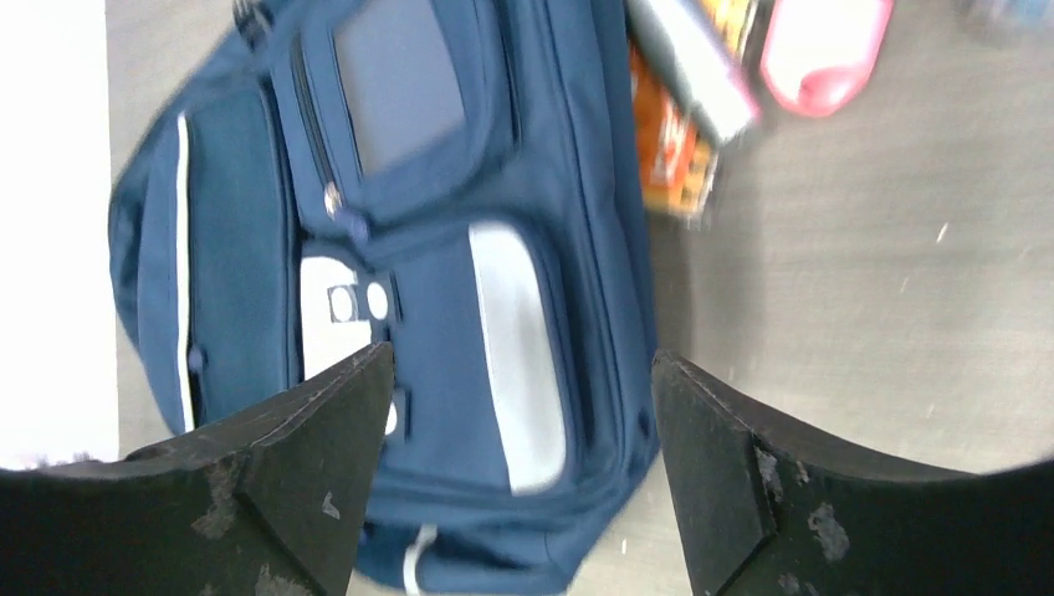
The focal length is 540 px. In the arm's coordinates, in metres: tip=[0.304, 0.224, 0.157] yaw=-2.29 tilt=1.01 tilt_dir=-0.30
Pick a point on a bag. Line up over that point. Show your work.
Bag: pixel (423, 248)
Going straight down, the gripper lands at: (620, 343)
Gap right in the image ≈ -0.093 m
Gap up in the image ≈ 0.039 m
Image right, in the arm's axes = (cos(yaw), sin(yaw)) = (cos(-2.29), sin(-2.29)) = (-0.659, -0.752)
Image up, in the arm's axes = (-sin(yaw), cos(yaw)) = (0.752, -0.659)
Move = gap right · image right + gap up · image up = -0.093 · (-0.659, -0.752) + 0.039 · (0.752, -0.659) = (0.091, 0.044) m
Goal = tip + move = (0.304, 0.224) + (0.091, 0.044) = (0.395, 0.268) m
Distance to move = √(0.091² + 0.044²) = 0.101 m
Lined up before moving (within 0.02 m)? 0.101 ≥ 0.02, so no
